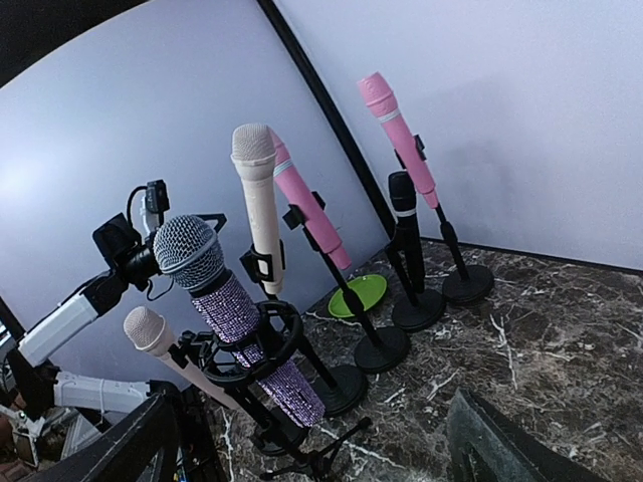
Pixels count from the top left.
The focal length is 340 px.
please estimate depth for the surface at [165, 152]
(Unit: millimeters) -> 755mm
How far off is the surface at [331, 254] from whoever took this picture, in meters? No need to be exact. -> 0.49m
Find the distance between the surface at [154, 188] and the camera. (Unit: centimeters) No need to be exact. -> 51cm
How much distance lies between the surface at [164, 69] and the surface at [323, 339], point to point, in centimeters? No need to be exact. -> 75cm
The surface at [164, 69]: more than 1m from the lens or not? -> nope
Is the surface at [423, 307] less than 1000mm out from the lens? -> yep
